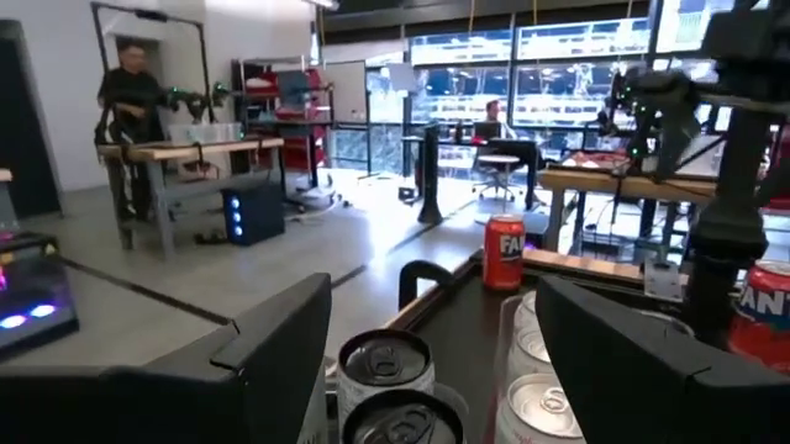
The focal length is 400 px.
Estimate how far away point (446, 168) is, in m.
4.367
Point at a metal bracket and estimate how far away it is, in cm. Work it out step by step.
Location: (659, 270)
Edge pixels: (644, 279), (679, 279)
Span in the image = 679 - 644 = 35 px
Actual span: about 5.9 cm
Depth = focal length * actual span / span in the image = 400 * 5.9 / 35 = 67.4 cm
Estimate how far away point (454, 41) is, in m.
4.609
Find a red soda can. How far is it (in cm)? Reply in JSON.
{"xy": [758, 339], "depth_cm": 46.8}
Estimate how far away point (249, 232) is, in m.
3.356
